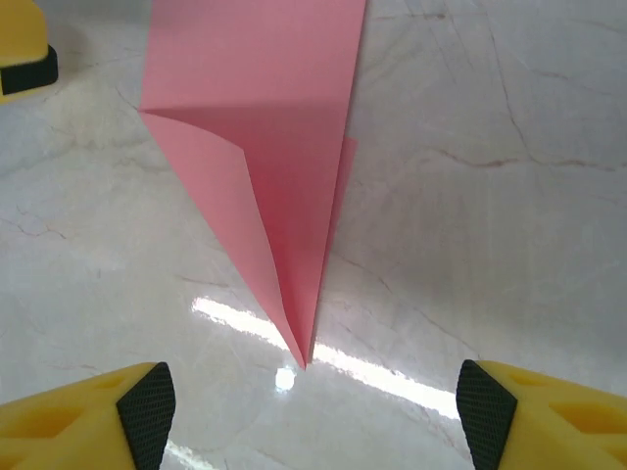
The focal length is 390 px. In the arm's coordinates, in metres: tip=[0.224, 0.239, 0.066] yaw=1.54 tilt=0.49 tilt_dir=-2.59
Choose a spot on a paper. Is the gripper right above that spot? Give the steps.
Paper: at (249, 77)
Spot straight below the gripper: (357, 318)
Offset right in the picture ~ -0.042 m
Offset up in the picture ~ 0.096 m
Picture right, in the arm's axes = (cos(yaw), sin(yaw)) = (cos(1.54), sin(1.54)) = (0.031, 1.000)
Picture up, in the arm's axes = (-sin(yaw), cos(yaw)) = (-1.000, 0.031)
Move = offset right * picture right + offset up * picture up = -0.042 * (0.031, 1.000) + 0.096 * (-1.000, 0.031) = (-0.097, -0.039) m
Target = tip + move = (0.224, 0.239) + (-0.097, -0.039) = (0.127, 0.200) m
Length of the move = sqrt((-0.097)**2 + (-0.039)**2) = 0.105 m
Lined up (within 0.02 m)? 0.105 >= 0.02, so no
